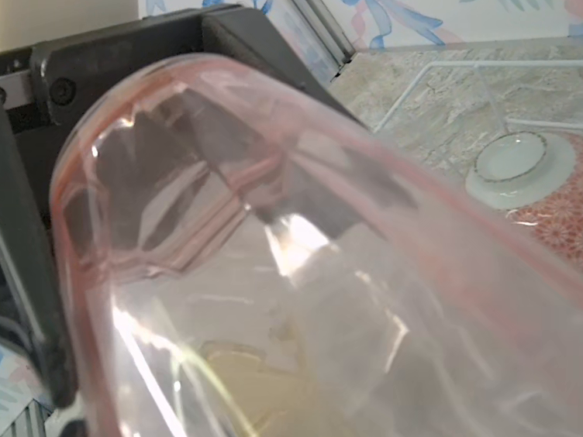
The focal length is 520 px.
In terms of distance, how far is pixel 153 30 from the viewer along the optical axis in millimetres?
146

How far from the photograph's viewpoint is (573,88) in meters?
0.554

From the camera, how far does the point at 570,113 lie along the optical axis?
538 mm

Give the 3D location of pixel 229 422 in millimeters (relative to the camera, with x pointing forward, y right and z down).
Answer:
(77, -10, 27)

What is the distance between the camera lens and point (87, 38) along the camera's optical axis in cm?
13.8

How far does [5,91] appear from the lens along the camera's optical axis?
13.1 centimetres

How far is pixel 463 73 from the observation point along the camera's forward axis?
661 millimetres

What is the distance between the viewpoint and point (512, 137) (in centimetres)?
43.5

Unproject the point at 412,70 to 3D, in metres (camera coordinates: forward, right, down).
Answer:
(0.721, 0.146, -0.183)

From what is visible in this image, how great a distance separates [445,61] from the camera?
2.238 ft

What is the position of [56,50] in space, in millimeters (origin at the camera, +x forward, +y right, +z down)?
(130, -65, -43)

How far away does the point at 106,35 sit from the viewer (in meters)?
0.139
